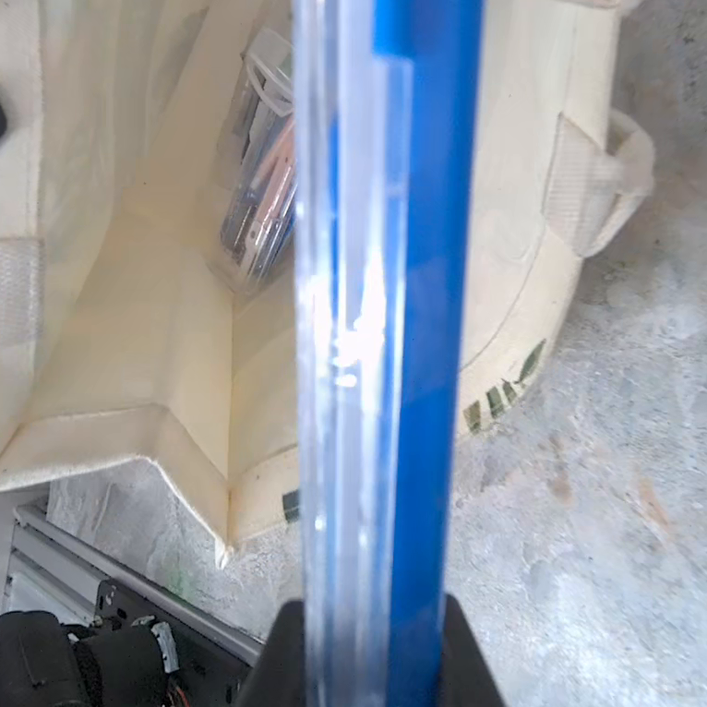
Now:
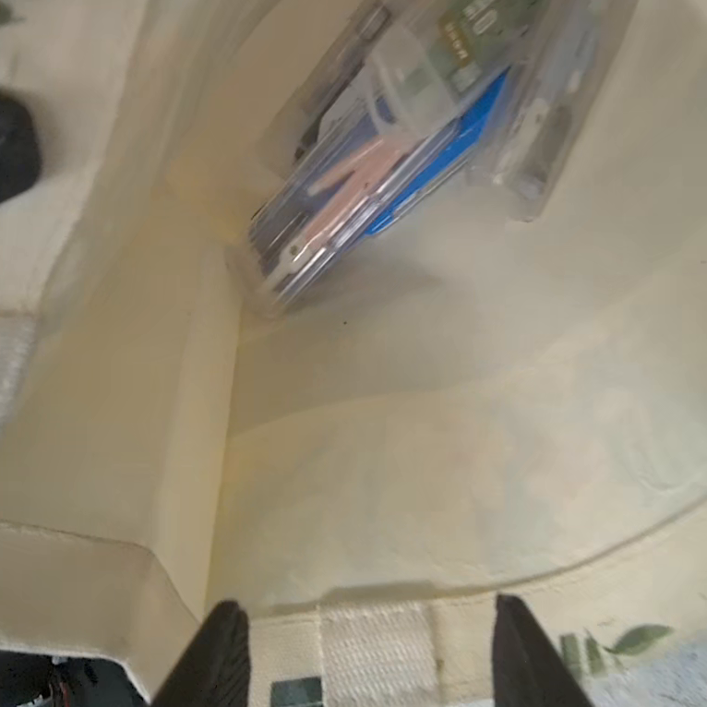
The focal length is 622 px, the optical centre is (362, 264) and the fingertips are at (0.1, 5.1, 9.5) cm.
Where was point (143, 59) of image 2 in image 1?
[49, 52]
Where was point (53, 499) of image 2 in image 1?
[95, 393]
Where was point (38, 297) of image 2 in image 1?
[35, 226]
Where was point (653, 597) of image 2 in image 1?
[533, 328]
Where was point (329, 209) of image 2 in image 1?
[269, 193]
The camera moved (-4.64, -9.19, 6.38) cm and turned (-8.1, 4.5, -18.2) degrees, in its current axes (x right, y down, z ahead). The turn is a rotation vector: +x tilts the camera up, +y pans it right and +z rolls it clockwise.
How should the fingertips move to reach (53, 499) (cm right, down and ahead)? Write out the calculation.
Same point in image 1: (95, 393)
Lens distortion: small
Without the rotation = (95, 393) rotated by (8.1, -4.5, 18.2) degrees = (24, 208)
Shift in y = 208 − 499 = -291 px
Pixels from centre = 208 − 264 = -56 px
Depth = (focal length × move down − pixels from centre × move ahead) ÷ shift = (622 × (-9.19) − (-56) × 6.38) ÷ (-291) = (-5716.18 − (-357.28)) ÷ (-291) = -5358.9 ÷ (-291) = 18.4 cm
Right of the camera ≈ -9.1 cm
Down from the camera ≈ 6.5 cm
From the fingertips = (right, down, depth) − fingertips = (-9.1, 6.5, 18.4) − (0.1, 5.1, 9.5) = (-9.2, 1.4, 8.9) cm
Between the fingers? no
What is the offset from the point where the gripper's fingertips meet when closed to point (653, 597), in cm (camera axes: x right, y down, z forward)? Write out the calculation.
Same point in image 1: (533, 328)
Lens distortion: small
Without the rotation = (533, 328) rotated by (8.1, -4.5, 18.2) degrees = (467, 282)
Shift in y = 282 − 597 = -315 px
Pixels from centre = 282 − 264 = 18 px
Depth = (focal length × move down − pixels from centre × move ahead) ÷ shift = (622 × (-9.19) − 18 × 6.38) ÷ (-315) = (-5716.18 − 114.84) ÷ (-315) = -5831.02 ÷ (-315) = 18.5 cm
Right of the camera ≈ 8.7 cm
Down from the camera ≈ 9.2 cm
From the fingertips = (right, down, depth) − fingertips = (8.7, 9.2, 18.5) − (0.1, 5.1, 9.5) = (8.6, 4.1, 9.0) cm
Between the fingers? no
